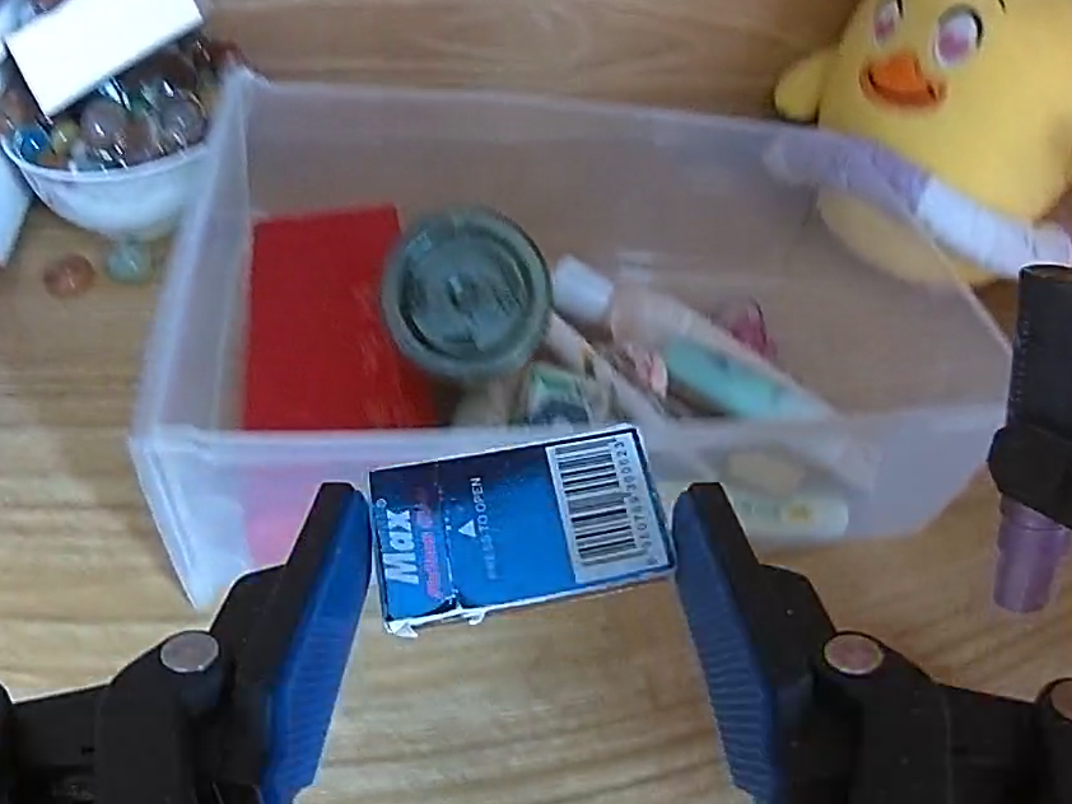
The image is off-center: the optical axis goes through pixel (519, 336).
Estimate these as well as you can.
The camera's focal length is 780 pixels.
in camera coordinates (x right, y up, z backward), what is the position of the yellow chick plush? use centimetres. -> (19.2, 7.4, -29.1)
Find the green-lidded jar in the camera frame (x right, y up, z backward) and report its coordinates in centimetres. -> (-1.4, 0.1, -18.0)
